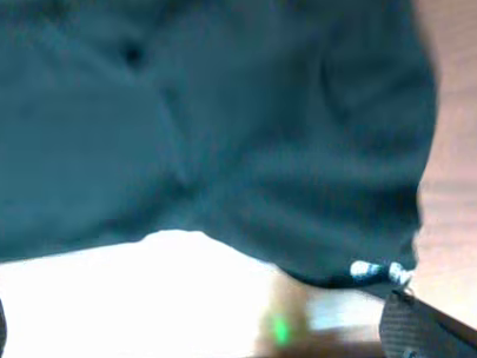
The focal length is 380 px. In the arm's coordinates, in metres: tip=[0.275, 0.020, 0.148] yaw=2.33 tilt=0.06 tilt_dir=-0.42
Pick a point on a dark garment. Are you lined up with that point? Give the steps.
Dark garment: pixel (64, 113)
Going straight down, the gripper lands at: (204, 128)
Error right in the picture ≈ -0.089 m
Error up in the picture ≈ 0.008 m
Picture right, in the arm's axes = (cos(yaw), sin(yaw)) = (cos(2.33), sin(2.33)) = (-0.688, 0.725)
Picture up, in the arm's axes = (-sin(yaw), cos(yaw)) = (-0.725, -0.688)
Move = error right × picture right + error up × picture up = -0.089 × (-0.688, 0.725) + 0.008 × (-0.725, -0.688) = (0.055, -0.070) m
Target = tip + move = (0.275, 0.020) + (0.055, -0.070) = (0.330, -0.050) m
Distance to move = √(0.055² + (-0.070)²) = 0.089 m
Lined up (within 0.02 m)? 0.089 ≥ 0.02, so no
